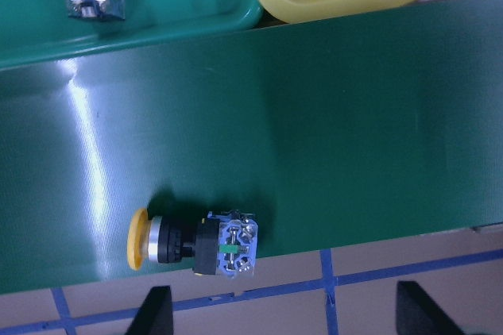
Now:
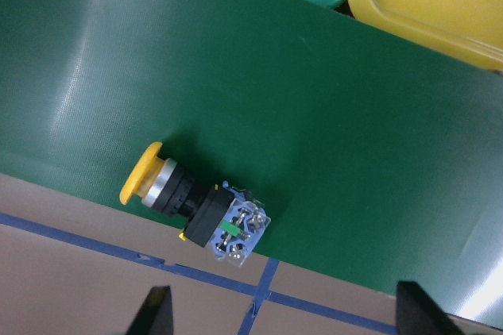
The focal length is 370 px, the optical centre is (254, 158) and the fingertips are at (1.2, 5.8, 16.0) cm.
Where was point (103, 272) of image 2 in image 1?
[189, 326]
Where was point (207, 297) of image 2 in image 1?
[284, 307]
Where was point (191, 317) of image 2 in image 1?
[281, 330]
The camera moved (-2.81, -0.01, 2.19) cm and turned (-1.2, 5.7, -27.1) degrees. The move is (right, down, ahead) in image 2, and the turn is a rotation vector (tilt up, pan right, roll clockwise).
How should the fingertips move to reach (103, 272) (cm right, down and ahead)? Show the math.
Same point in image 1: (189, 326)
Lens distortion: small
Without the rotation = (189, 326) rotated by (1.2, -5.7, 27.1) degrees = (82, 265)
Shift in x = 82 − 103 = -21 px
Pixels from centre = 82 − 254 = -172 px
Depth = (focal length × move right − pixels from centre × move ahead) / shift = (370 × (-2.81) − (-172) × 2.19) / (-21) = (-1039.7 − (-376.68)) / (-21) = -663.02 / (-21) = 31.6 cm
Right of the camera = (x − centre x) × depth / focal length = (103 − 254) × 31.6 / 370 = -12.9 cm
Down from the camera = (y − centre y) × depth / focal length = (272 − 158) × 31.6 / 370 = 9.7 cm
From the fingertips = (right, down, depth) − fingertips = (-12.9, 9.7, 31.6) − (1.2, 5.8, 16.0) = (-14.1, 3.9, 15.6) cm
Between the fingers? no
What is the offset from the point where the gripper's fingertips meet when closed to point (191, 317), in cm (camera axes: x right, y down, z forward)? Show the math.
Same point in image 1: (281, 330)
Lens distortion: small
Without the rotation = (281, 330) rotated by (1.2, -5.7, 27.1) degrees = (166, 307)
Shift in x = 166 − 191 = -25 px
Pixels from centre = 166 − 254 = -88 px
Depth = (focal length × move right − pixels from centre × move ahead) / shift = (370 × (-2.81) − (-88) × 2.19) / (-25) = (-1039.7 − (-192.72)) / (-25) = -846.98 / (-25) = 33.9 cm
Right of the camera = (x − centre x) × depth / focal length = (191 − 254) × 33.9 / 370 = -5.8 cm
Down from the camera = (y − centre y) × depth / focal length = (317 − 158) × 33.9 / 370 = 14.6 cm
From the fingertips = (right, down, depth) − fingertips = (-5.8, 14.6, 33.9) − (1.2, 5.8, 16.0) = (-7.0, 8.8, 17.9) cm
Between the fingers? no
